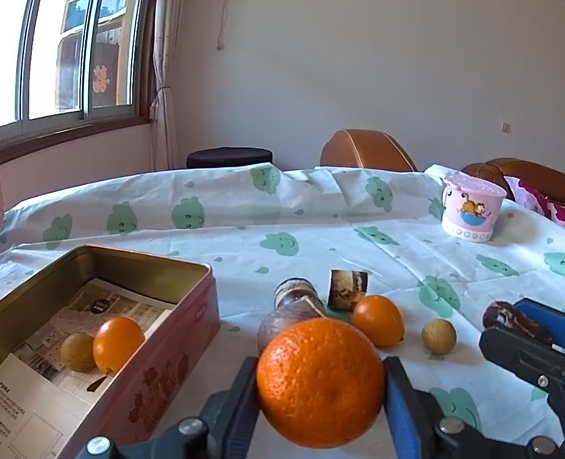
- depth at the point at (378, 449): 13 cm.
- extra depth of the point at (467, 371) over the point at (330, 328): 8 cm.
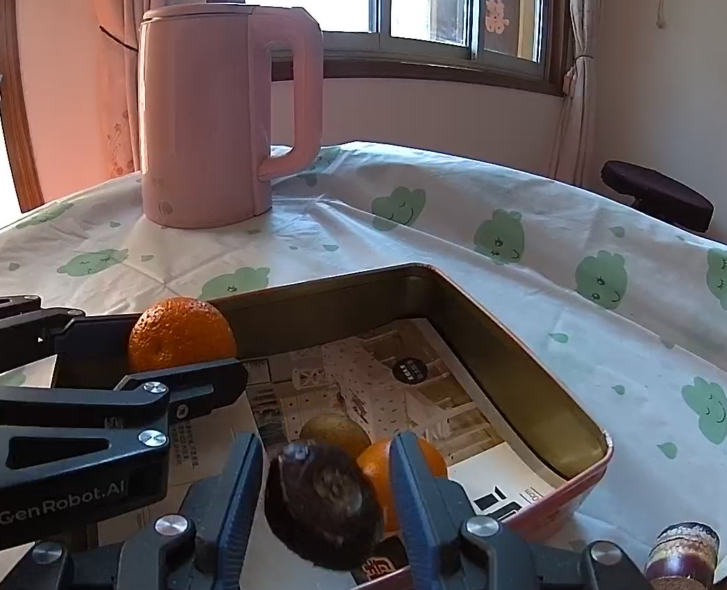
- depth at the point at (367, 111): 132 cm.
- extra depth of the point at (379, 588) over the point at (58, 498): 3 cm.
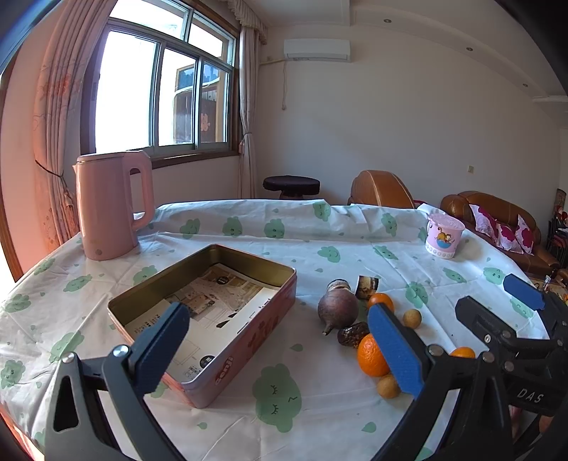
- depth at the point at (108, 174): 31 cm.
